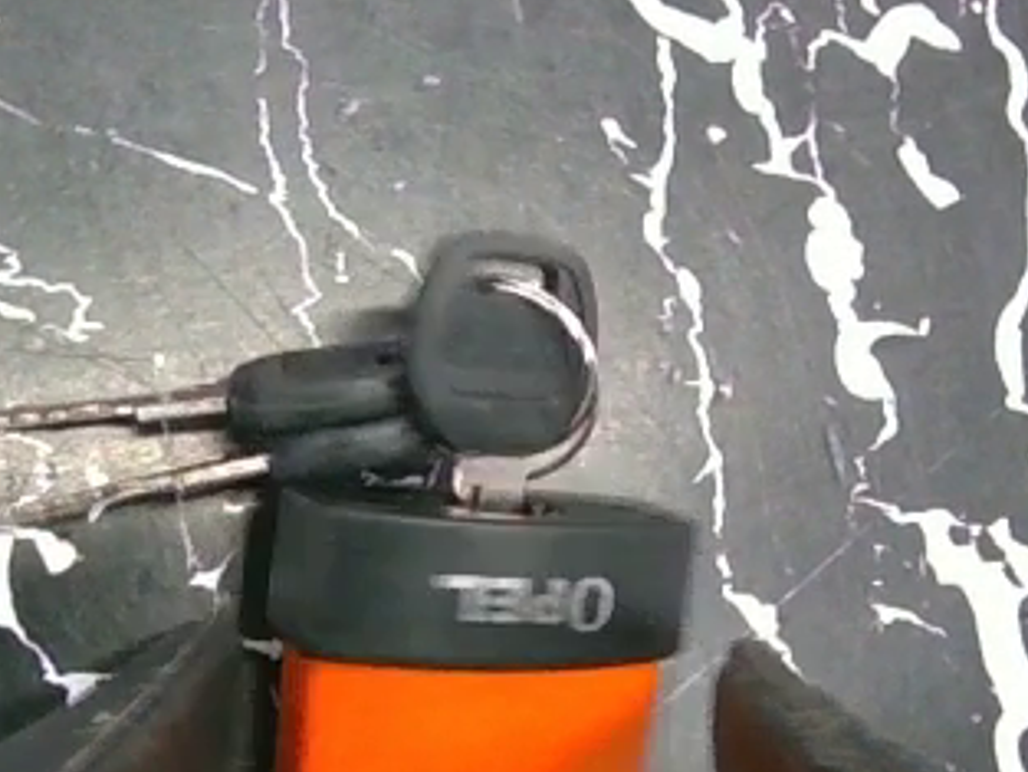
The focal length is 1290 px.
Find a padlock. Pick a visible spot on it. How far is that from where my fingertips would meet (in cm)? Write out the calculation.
Where the fingertips would meet: at (465, 665), depth ≈ 14.9 cm
Padlock: at (474, 655), depth ≈ 13.5 cm
Ahead = object depth - fingertip depth = 13.5 - 14.9 = -1.4 cm
Right of the fingertips ≈ 0.1 cm
Down from the fingertips ≈ -0.3 cm
Total distance = sqrt(ahead^2 + right^2 + down^2) = sqrt((-1.4)^2 + 0.1^2 + (-0.3)^2) = 1.4 cm
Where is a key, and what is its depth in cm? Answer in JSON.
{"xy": [333, 386], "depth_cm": 14.5}
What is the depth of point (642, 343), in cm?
17.0
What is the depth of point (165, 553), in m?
0.152
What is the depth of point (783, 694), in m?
0.120
